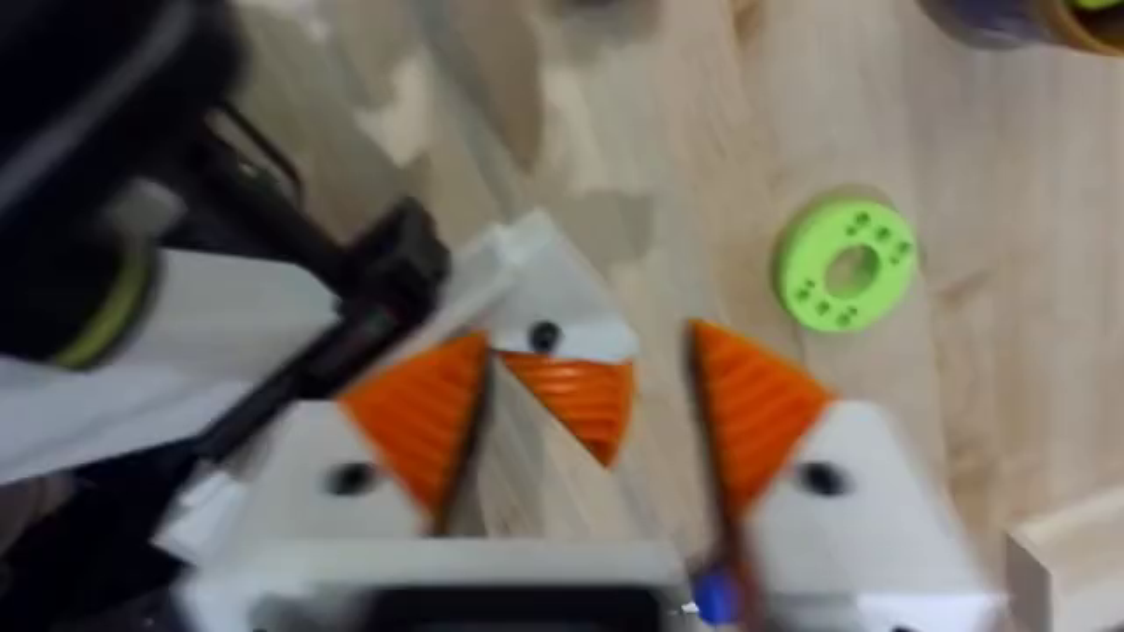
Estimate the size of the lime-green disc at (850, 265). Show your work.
True size ≈ 9.2 cm
Edges: (775, 265), (915, 265)
Size in the image = 915 - 775 = 140 px
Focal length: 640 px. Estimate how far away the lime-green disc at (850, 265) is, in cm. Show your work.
Distance = focal length * true size / size in the image = 640 * 9.2 / 140 = 42.1 cm
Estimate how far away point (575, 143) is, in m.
0.36
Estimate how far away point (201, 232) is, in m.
0.17
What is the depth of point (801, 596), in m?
0.10
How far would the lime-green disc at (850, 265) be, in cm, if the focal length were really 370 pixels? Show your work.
Distance = focal length * true size / size in the image = 370 * 9.2 / 140 = 24.3 cm
